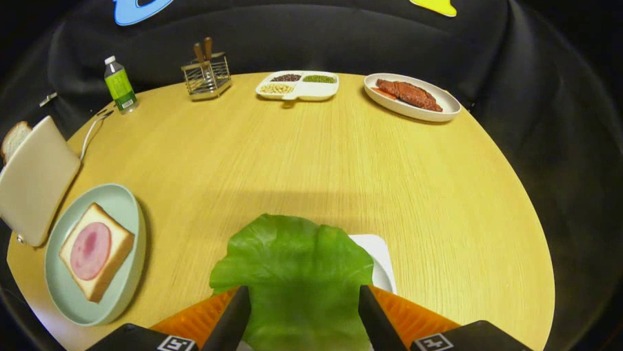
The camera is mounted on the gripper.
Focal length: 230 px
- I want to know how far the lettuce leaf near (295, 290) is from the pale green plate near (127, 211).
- ~9.5 inches
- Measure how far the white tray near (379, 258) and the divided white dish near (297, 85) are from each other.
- ~15.7 inches
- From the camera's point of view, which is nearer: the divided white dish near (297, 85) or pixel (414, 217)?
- pixel (414, 217)
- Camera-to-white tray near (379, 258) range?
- ~7.2 inches
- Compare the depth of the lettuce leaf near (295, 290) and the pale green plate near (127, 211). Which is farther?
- the pale green plate
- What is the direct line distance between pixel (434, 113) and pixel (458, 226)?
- ~9.4 inches
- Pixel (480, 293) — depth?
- ~5.9 inches
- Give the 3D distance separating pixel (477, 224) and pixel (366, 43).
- ~22.5 inches
